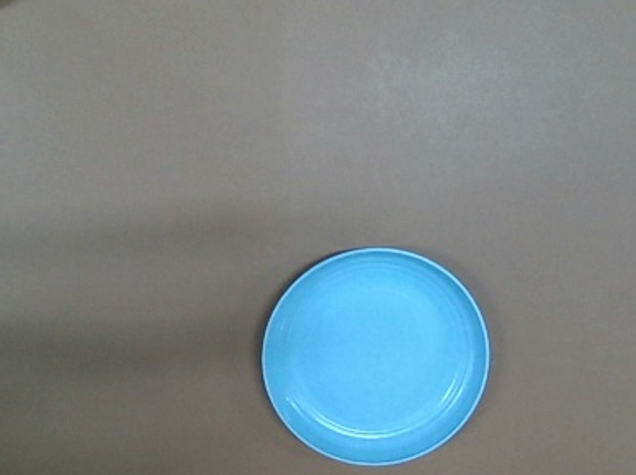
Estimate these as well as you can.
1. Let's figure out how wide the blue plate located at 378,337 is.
7.7 in
